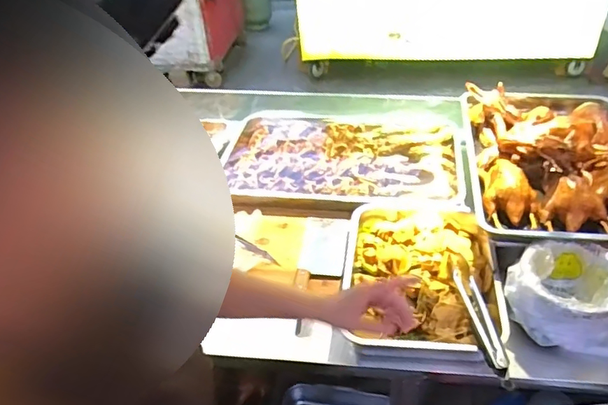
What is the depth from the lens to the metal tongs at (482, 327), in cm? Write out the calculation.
Edges: (456, 264), (510, 390)
True span parallel to the image plane ≈ 24.1 cm
Span in pixels = sqrt((510 - 456)^2 + (390 - 264)^2) = 137 px
Focal length ≈ 500 px
Depth = focal length * true span / span in pixels = 500 * 24.1 / 137 = 88.0 cm
